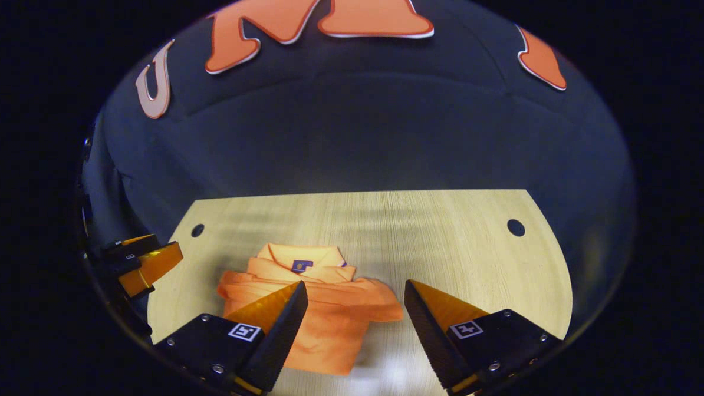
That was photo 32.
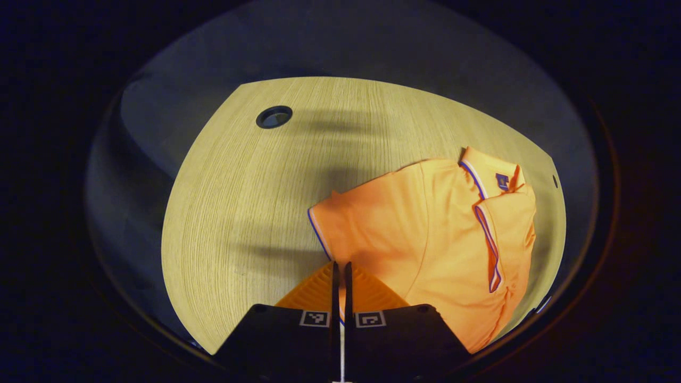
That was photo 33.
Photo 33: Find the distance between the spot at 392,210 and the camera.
175 millimetres
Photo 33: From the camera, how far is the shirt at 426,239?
164 millimetres
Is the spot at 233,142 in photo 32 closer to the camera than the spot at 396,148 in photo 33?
no
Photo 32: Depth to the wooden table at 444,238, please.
344 millimetres
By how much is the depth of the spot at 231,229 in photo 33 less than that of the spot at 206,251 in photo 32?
208 millimetres
